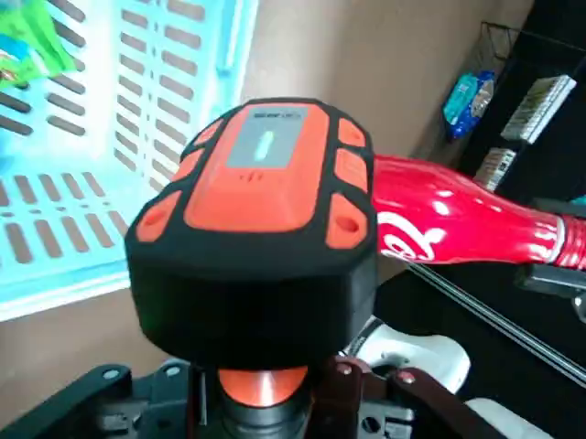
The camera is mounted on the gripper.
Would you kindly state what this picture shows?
The picture shows a robotic gripper's view of a black and orange device, with a red bottle and a light blue plastic basket nearby.
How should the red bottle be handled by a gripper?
It should be held firmly but gently around its body, as its smooth surface may slip.
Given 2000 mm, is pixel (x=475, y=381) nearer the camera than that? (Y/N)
Y
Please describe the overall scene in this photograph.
A black and orange device with a grey panel on top sits at the centre of the view, above dark mechanical gripper parts. A light blue slotted basket holding a green packet is at the upper left, and a shiny red bottle with white lettering lies across the right side. A wire basket with packaged items and dark surfaces are visible in the background.
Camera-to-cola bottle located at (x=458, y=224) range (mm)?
176
